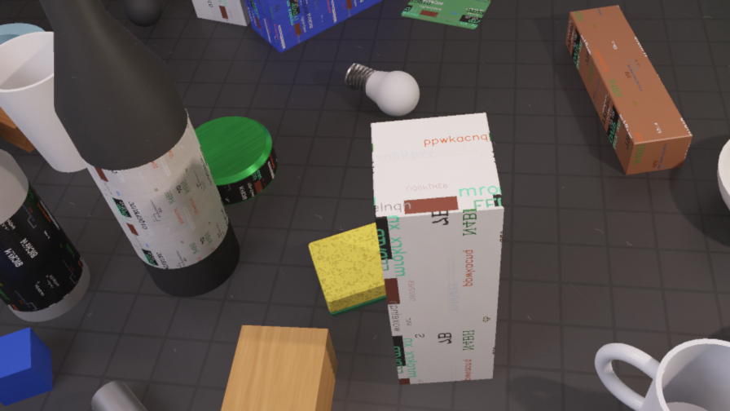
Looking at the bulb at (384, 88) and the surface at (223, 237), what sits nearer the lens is the surface at (223, 237).
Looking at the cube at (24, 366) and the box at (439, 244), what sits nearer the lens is the box.
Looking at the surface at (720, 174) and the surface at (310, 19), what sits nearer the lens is the surface at (720, 174).
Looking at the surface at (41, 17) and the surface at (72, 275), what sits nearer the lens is the surface at (72, 275).
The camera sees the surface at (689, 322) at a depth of 20.3 inches.
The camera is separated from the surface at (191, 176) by 19.6 inches.
